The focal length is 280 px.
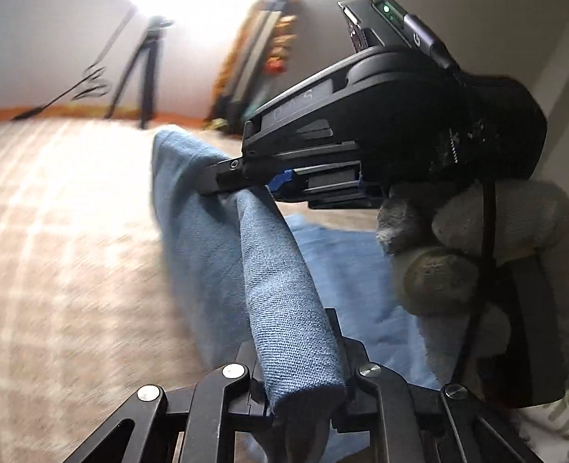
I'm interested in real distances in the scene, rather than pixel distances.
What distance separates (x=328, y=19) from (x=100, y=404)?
2.195 ft

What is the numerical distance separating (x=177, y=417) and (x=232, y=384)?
20 millimetres

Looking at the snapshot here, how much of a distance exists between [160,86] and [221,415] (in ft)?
1.85

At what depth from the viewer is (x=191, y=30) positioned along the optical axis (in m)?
0.39

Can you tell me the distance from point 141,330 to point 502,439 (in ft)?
0.84

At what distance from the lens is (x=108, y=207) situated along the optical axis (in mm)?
297

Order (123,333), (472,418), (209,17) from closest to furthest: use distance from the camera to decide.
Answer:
(472,418), (123,333), (209,17)

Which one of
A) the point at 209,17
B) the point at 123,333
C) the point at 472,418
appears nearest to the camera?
the point at 472,418

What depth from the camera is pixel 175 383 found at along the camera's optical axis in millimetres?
192

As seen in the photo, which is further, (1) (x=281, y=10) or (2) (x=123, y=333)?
(1) (x=281, y=10)

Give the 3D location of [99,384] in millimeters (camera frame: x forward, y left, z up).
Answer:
(162, 150, -118)

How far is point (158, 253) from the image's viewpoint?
11.13 inches

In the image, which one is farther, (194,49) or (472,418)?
(194,49)

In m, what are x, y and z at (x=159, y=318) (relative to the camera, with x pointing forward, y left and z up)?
(0.231, 0.116, -0.078)

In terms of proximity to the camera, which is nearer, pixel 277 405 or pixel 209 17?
pixel 277 405

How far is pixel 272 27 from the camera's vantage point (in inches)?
16.63

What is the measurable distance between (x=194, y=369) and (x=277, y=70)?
498 mm

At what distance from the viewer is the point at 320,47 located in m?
0.48

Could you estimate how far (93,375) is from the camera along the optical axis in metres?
0.17

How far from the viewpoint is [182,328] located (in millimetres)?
234

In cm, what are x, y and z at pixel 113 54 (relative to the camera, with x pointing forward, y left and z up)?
(38.2, 33.1, 34.2)

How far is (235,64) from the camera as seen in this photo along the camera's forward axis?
0.46 m

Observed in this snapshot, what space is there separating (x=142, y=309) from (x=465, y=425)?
25.7 cm
